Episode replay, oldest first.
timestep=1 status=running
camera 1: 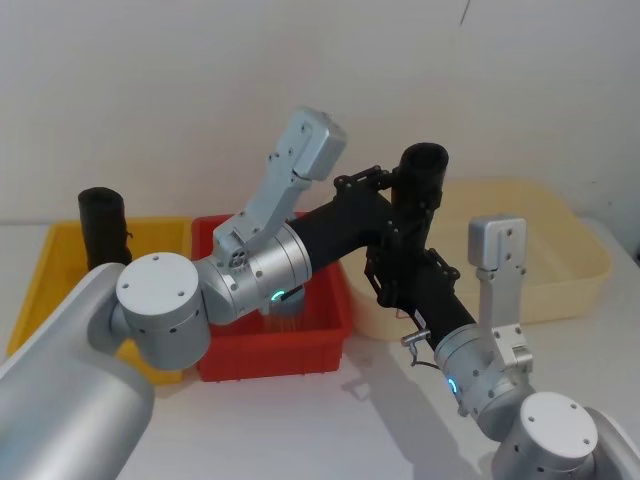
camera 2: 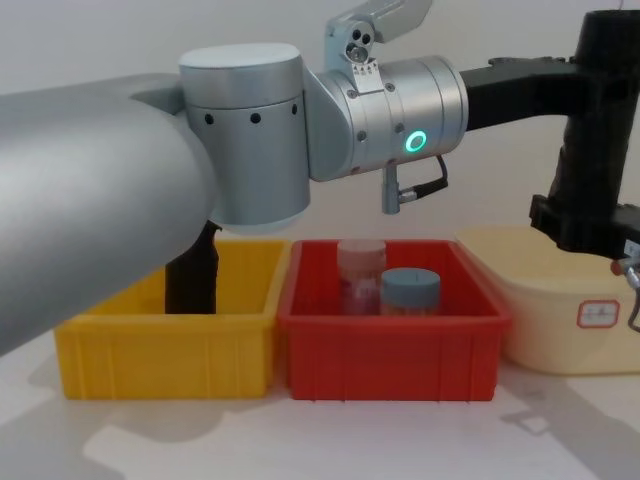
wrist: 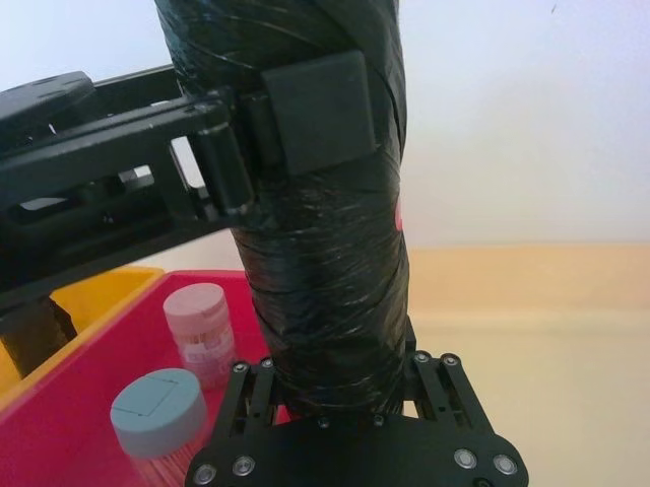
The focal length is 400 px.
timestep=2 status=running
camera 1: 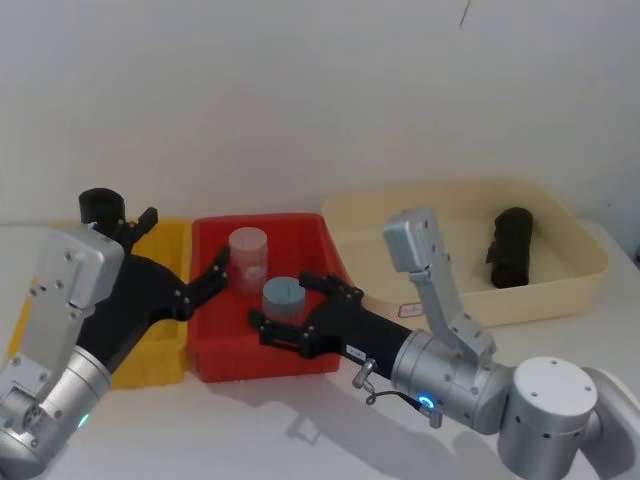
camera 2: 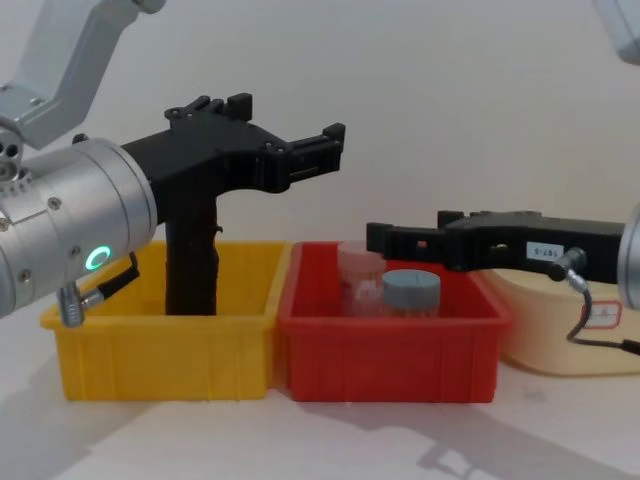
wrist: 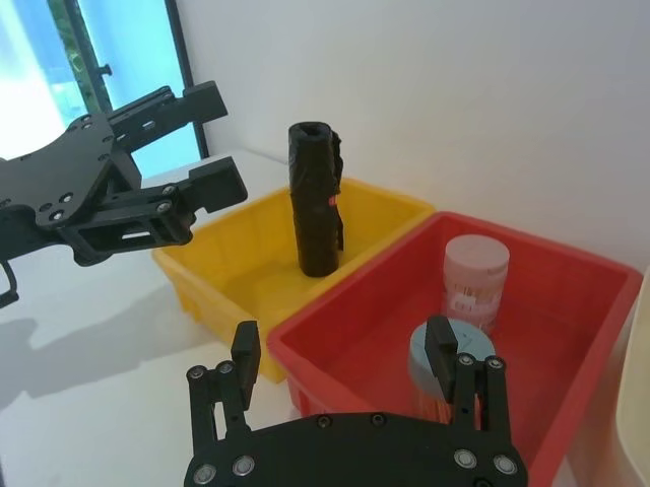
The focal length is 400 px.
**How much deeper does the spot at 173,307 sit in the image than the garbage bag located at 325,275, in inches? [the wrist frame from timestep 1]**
9.0

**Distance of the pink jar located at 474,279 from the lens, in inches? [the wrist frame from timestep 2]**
12.2

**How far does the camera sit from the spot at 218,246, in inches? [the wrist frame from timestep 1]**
19.5

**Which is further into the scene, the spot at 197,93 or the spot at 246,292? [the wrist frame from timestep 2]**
spot at 246,292

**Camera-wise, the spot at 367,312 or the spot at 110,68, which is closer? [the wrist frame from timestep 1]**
spot at 367,312

